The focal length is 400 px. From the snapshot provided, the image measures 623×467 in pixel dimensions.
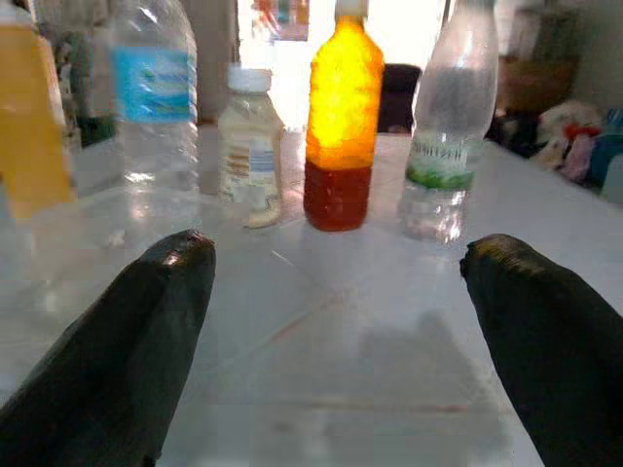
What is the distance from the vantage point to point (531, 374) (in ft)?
0.243

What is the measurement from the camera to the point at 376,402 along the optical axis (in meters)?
0.179

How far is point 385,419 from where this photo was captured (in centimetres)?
17.1

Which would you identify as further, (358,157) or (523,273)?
(358,157)

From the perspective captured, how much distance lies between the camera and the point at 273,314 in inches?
9.15

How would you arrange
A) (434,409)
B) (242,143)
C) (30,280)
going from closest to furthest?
(434,409)
(30,280)
(242,143)

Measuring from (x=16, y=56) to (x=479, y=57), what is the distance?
0.343 metres

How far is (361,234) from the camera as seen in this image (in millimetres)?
343

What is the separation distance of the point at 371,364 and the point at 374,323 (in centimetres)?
3.4

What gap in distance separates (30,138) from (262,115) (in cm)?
18.7

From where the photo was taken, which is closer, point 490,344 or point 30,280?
point 490,344

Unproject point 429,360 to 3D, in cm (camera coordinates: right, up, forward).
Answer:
(6.2, -6.9, 20.5)

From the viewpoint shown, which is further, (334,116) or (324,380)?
(334,116)

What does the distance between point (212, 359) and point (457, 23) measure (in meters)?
0.287

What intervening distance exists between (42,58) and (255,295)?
25.3 centimetres

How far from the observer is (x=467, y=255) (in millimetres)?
100

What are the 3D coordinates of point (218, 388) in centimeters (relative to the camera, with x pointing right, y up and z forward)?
(-4.4, -7.4, 18.1)

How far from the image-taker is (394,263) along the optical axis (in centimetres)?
30.2

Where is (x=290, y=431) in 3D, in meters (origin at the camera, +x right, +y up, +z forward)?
(-0.009, -0.085, 0.164)

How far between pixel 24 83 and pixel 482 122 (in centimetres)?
35.2

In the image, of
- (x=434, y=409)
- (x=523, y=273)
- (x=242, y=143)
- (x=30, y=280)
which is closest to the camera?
(x=523, y=273)

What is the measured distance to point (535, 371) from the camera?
0.073 m

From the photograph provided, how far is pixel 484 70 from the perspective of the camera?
291 mm
